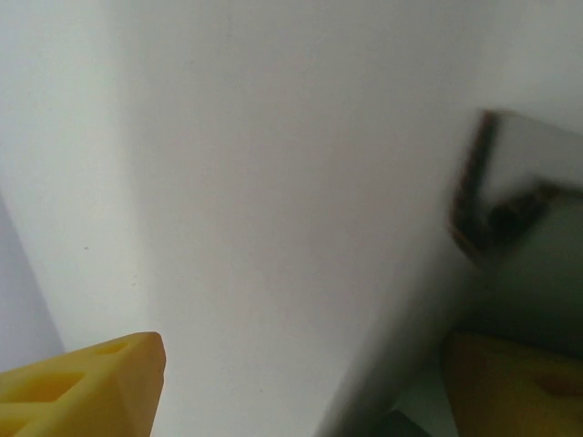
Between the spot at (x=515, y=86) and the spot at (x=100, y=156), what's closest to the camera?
The spot at (x=515, y=86) is closest.
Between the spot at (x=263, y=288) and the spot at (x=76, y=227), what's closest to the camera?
The spot at (x=263, y=288) is closest.
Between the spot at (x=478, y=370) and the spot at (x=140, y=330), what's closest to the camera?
The spot at (x=478, y=370) is closest.
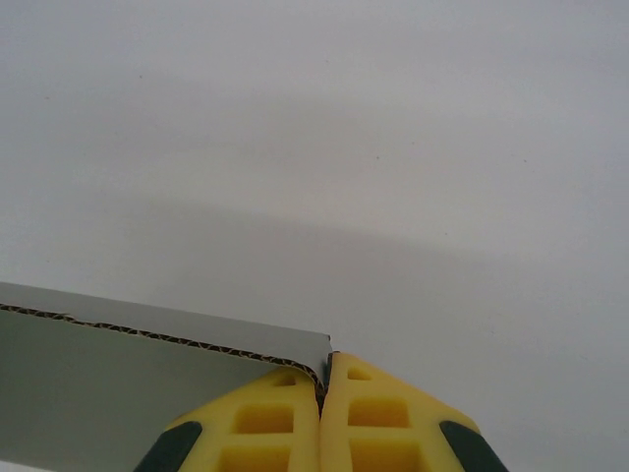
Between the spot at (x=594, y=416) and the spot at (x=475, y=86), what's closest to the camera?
The spot at (x=594, y=416) is closest.
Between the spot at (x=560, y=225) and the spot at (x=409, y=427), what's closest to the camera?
The spot at (x=409, y=427) is closest.
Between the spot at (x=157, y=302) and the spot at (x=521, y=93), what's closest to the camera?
The spot at (x=157, y=302) is closest.
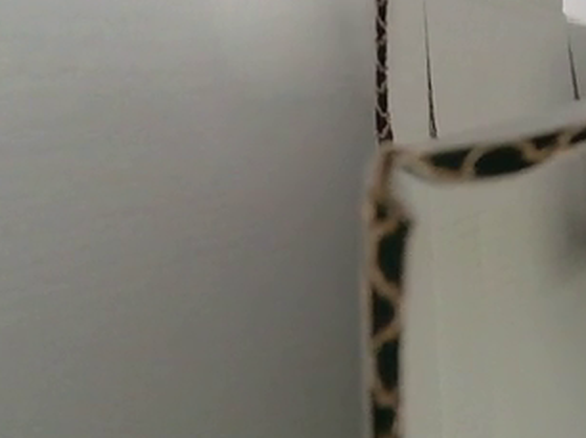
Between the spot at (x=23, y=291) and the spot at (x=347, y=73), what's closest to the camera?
The spot at (x=23, y=291) is closest.
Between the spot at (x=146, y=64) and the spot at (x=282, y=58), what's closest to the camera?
The spot at (x=146, y=64) is closest.
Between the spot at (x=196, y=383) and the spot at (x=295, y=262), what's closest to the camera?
The spot at (x=196, y=383) is closest.
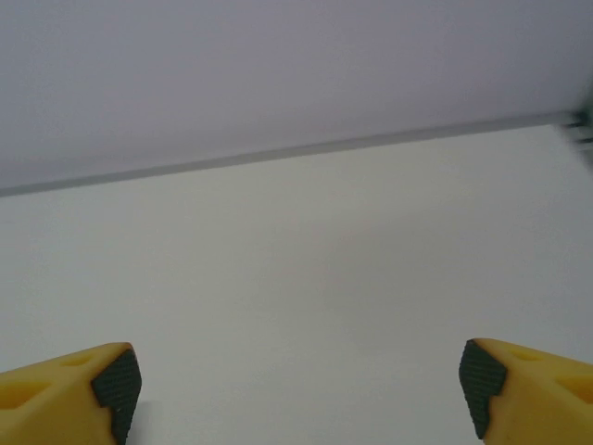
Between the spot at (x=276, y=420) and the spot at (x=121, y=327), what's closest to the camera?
The spot at (x=276, y=420) is closest.
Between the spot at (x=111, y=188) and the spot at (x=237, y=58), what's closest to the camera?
The spot at (x=237, y=58) is closest.
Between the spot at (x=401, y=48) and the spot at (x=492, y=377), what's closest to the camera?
The spot at (x=492, y=377) is closest.
